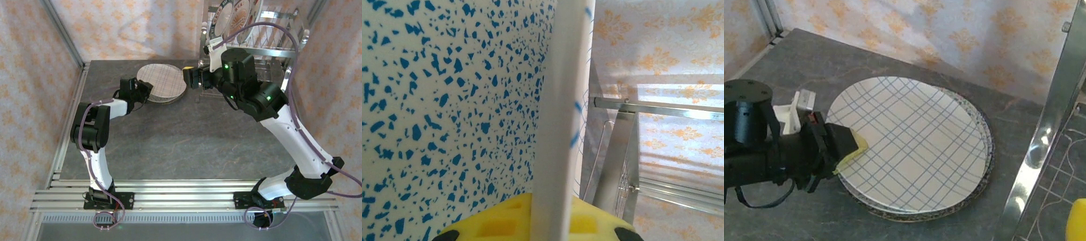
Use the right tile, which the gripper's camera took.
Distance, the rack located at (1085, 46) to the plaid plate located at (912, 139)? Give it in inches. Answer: 14.9 inches
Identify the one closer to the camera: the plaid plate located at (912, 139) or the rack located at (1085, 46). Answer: the rack
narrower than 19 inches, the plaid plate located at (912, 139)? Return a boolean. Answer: true
